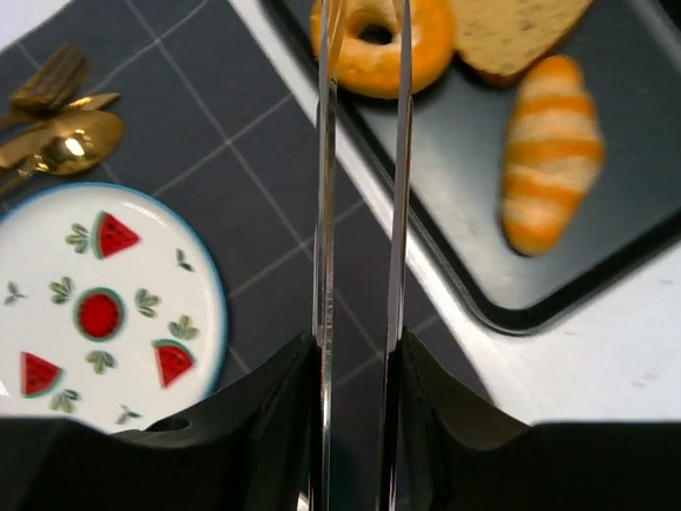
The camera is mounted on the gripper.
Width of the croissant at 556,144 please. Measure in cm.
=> 6.1 centimeters
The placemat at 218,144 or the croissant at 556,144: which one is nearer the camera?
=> The croissant
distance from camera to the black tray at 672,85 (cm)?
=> 31.7 centimeters
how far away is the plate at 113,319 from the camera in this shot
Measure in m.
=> 0.347 meters
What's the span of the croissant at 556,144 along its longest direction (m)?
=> 0.129 meters
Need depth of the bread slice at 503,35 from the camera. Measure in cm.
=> 30.6 centimeters
